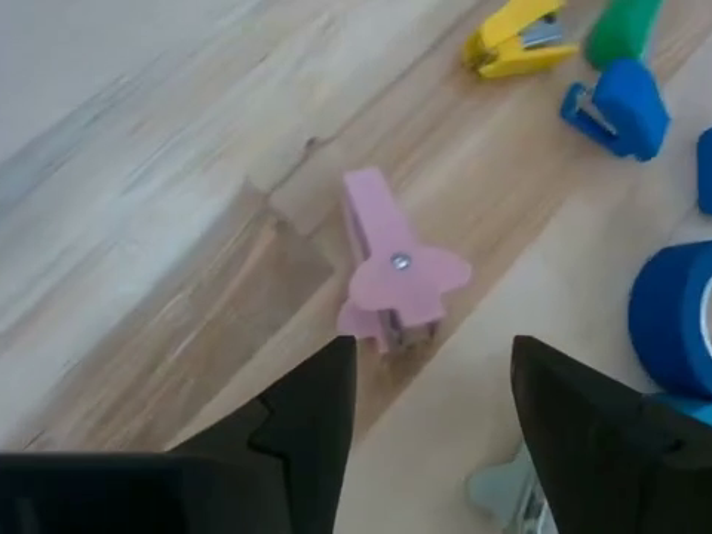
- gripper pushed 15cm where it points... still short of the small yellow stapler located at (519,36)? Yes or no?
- no
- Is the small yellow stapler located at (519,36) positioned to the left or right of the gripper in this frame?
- Relative to my fingers, the small yellow stapler located at (519,36) is on my right.
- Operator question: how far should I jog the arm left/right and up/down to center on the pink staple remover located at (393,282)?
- The sideways and vertical offset from the gripper's axis to the pink staple remover located at (393,282) is 1.0cm to the left and 0.9cm up.
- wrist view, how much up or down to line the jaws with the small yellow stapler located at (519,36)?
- According to the wrist camera, the small yellow stapler located at (519,36) sits relative to the claw's center line at 7.6cm up.
